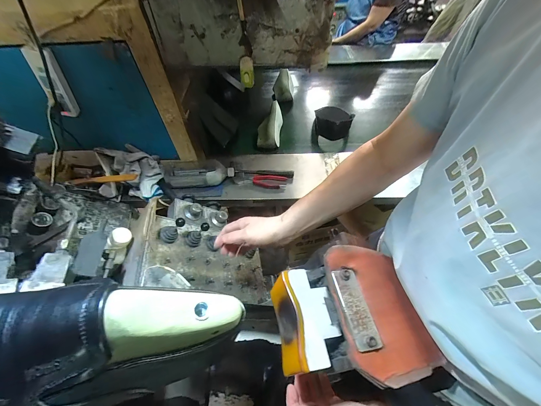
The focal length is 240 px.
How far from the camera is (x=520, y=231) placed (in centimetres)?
17.3

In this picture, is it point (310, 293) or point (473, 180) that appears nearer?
point (473, 180)

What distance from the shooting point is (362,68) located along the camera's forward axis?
57.91 inches

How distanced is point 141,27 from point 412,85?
1462 millimetres

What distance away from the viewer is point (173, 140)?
0.80 meters

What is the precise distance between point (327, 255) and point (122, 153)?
788 millimetres

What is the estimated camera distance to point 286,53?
1.934 ft

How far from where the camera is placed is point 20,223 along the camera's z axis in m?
0.62

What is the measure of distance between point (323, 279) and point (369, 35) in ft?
6.46

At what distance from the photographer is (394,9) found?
1620 mm

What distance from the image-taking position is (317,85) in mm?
1394

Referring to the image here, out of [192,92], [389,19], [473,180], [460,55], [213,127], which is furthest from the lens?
[389,19]

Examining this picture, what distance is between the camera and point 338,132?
1029mm

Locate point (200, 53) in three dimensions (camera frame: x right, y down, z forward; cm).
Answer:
(-17.1, -36.2, 58.4)

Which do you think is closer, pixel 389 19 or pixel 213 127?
pixel 213 127

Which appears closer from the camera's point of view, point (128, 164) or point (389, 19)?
point (128, 164)

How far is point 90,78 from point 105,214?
0.39 meters

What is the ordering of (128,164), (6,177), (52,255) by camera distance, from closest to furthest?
(52,255) < (6,177) < (128,164)

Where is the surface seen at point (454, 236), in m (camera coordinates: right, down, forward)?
(0.169, 0.031, 0.221)

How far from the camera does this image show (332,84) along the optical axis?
1.40 metres

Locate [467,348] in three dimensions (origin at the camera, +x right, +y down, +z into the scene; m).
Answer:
(0.191, 0.142, 0.234)

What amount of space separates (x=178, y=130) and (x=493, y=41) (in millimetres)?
731

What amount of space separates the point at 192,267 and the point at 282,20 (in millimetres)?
608
